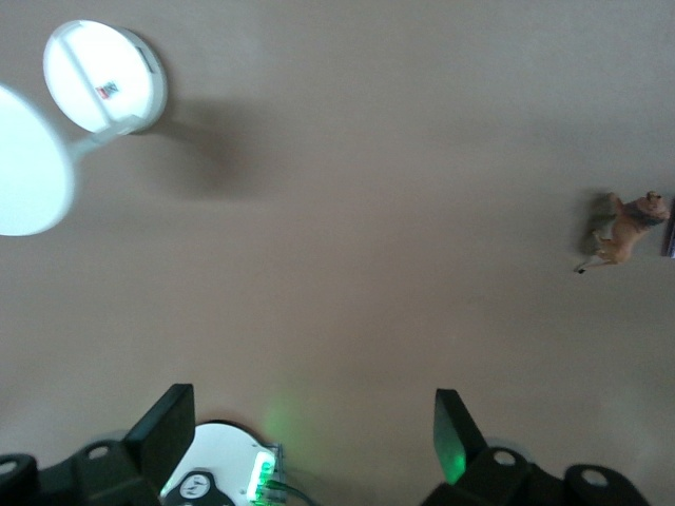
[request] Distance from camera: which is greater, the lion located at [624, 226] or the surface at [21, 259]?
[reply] The surface at [21, 259]
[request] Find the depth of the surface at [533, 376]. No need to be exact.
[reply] About 0.63 meters
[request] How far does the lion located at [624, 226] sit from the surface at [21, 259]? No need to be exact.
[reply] About 0.80 meters
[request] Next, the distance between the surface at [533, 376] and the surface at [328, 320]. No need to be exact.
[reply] About 0.33 meters
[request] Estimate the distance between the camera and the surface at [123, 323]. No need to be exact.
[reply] About 0.62 meters
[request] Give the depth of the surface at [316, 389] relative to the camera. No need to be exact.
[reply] About 0.66 meters
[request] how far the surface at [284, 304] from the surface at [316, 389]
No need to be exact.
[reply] About 0.16 meters
